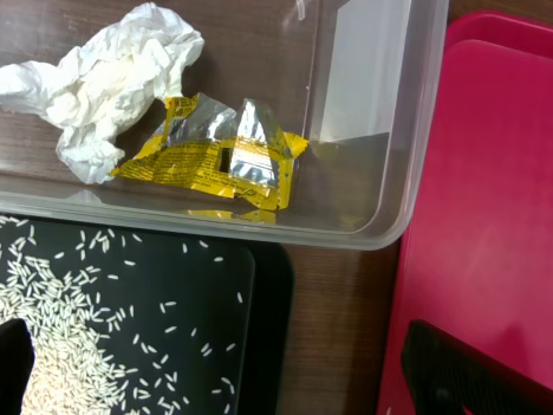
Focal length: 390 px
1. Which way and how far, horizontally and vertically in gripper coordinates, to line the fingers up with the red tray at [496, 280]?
Move the gripper 20.3 centimeters right and 10.1 centimeters down.
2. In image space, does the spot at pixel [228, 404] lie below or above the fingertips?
In the frame, the spot at pixel [228, 404] is below the fingertips.
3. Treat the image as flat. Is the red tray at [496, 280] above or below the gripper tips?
In the image, the red tray at [496, 280] is above the gripper tips.
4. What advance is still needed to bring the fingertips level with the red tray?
That'd be 15.5 centimeters.
